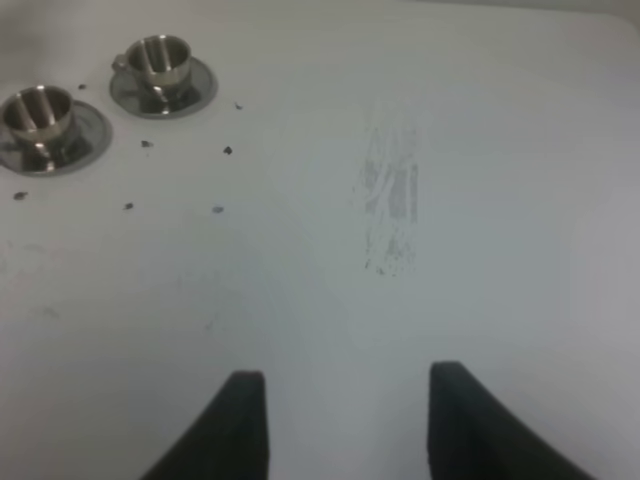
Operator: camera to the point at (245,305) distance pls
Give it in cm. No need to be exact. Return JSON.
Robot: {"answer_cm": 42}
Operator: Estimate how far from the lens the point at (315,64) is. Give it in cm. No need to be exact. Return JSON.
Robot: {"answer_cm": 61}
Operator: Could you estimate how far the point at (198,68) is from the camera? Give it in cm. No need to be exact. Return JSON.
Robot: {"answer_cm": 59}
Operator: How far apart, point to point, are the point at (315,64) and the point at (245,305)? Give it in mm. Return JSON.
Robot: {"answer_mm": 299}
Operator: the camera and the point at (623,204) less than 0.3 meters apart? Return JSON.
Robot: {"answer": false}
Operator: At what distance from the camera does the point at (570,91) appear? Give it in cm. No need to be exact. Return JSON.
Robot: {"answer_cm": 59}
